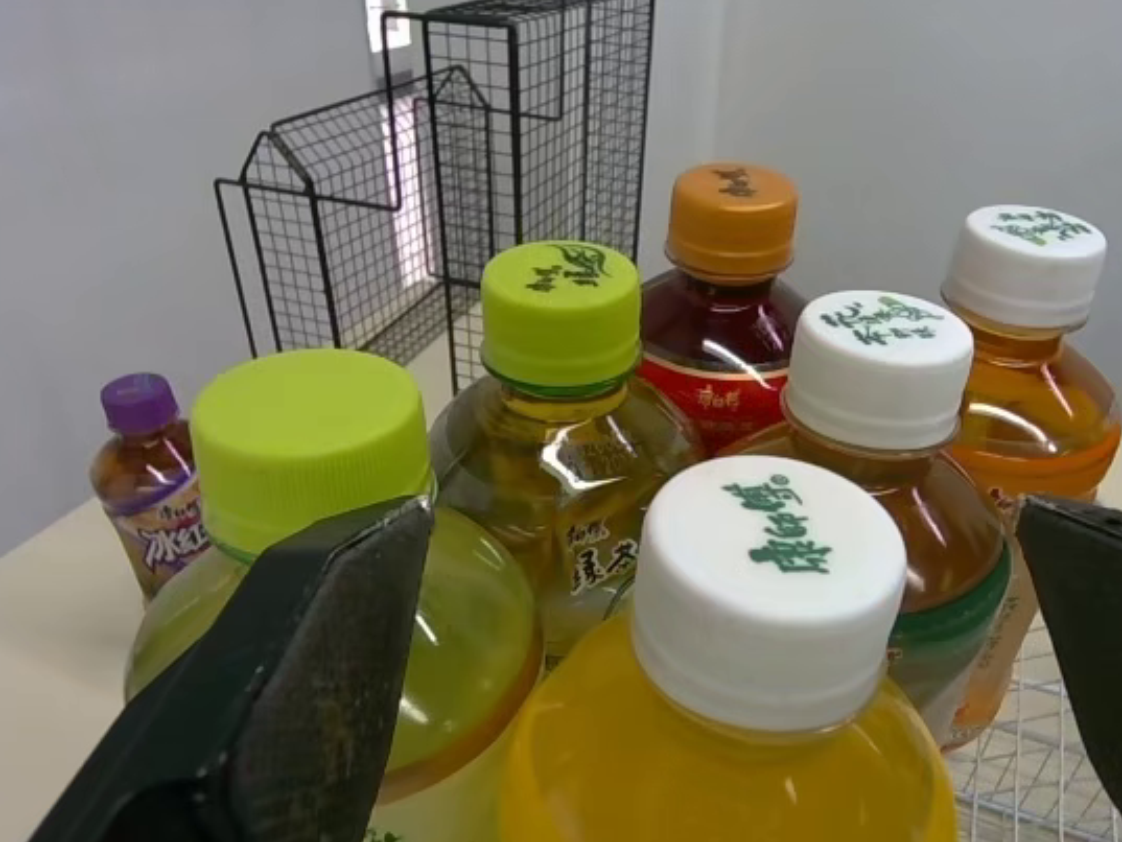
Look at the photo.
| the white cap at (769,560) width | 2.7 cm |
| greater camera distance (the red bottle at (719,314), the green-capped bottle at (556,450)) | the red bottle |
